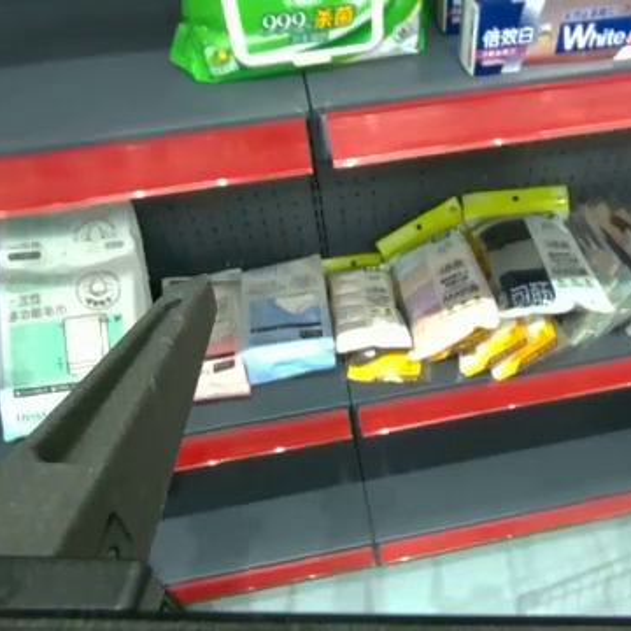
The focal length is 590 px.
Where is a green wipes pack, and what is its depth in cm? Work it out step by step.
Position in the image: (295, 32)
Endpoints: (172, 42), (425, 42)
Span in the image = 425 - 172 = 253 px
Real span: about 20.6 cm
Distance from the camera = focal length * real span / span in the image = 590 * 20.6 / 253 = 48.0 cm
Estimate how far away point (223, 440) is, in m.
0.751
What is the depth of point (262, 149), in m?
0.439
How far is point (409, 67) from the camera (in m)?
0.479
